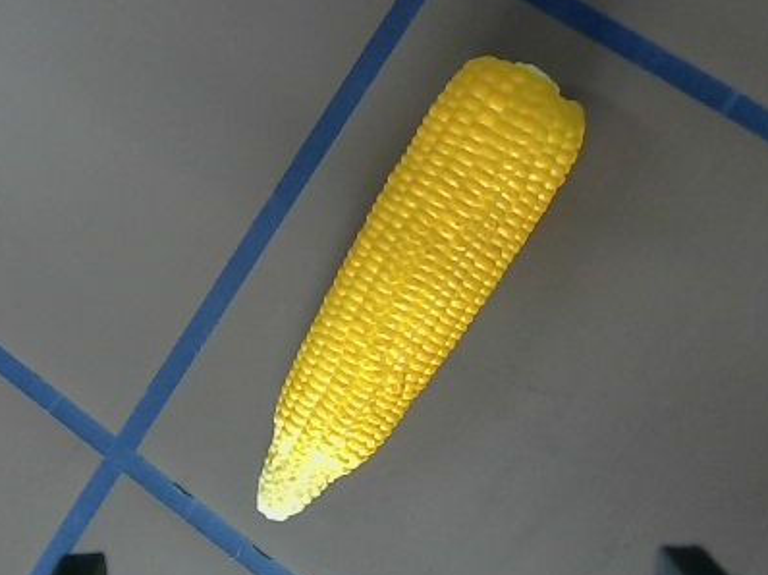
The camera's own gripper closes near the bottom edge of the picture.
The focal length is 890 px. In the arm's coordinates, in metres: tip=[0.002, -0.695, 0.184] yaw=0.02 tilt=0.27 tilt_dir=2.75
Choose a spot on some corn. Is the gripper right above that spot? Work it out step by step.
Corn: at (477, 178)
Where the gripper would land: (455, 403)
Offset right in the picture ≈ 0.012 m
Offset up in the picture ≈ 0.081 m
Picture right, in the arm's axes = (cos(yaw), sin(yaw)) = (cos(0.02), sin(0.02)) = (1.000, 0.020)
Picture up, in the arm's axes = (-sin(yaw), cos(yaw)) = (-0.020, 1.000)
Move = offset right × picture right + offset up × picture up = 0.012 × (1.000, 0.020) + 0.081 × (-0.020, 1.000) = (0.010, 0.081) m
New position = tip + move = (0.002, -0.695) + (0.010, 0.081) = (0.012, -0.614) m
Distance to move = √(0.010² + 0.081²) = 0.082 m
Lined up (within 0.02 m)? 0.082 ≥ 0.02, so no
